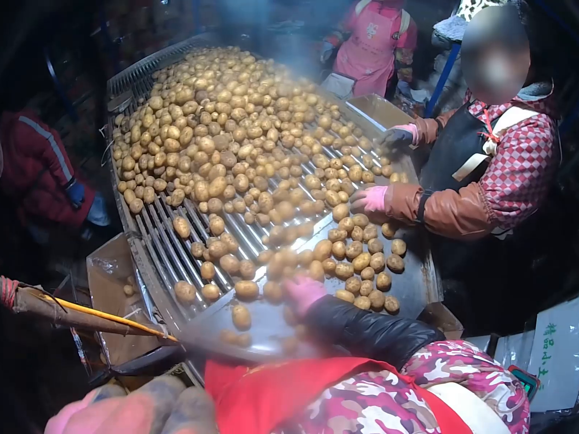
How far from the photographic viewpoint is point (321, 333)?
0.467m

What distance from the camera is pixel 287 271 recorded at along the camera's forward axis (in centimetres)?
58.6

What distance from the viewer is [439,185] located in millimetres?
530

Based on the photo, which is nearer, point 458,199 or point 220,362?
point 458,199

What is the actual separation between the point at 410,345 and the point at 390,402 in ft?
0.561

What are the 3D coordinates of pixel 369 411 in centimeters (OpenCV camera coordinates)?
(6.4, 17.0, 12.9)

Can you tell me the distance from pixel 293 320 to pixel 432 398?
0.445m

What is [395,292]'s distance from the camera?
593mm

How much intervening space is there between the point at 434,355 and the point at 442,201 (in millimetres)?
350

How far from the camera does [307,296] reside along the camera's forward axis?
0.501 meters

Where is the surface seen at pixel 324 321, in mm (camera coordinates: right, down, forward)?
(75, 232, 454)

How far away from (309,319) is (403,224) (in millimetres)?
445

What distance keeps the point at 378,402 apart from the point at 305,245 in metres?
0.492

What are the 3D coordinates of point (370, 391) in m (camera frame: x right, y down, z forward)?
(0.074, 0.170, 0.156)

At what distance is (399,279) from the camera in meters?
0.608

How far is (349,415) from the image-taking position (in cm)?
13.3

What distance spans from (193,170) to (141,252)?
0.328 meters

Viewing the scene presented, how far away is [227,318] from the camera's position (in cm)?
56.0

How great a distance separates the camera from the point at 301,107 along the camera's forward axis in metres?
0.874
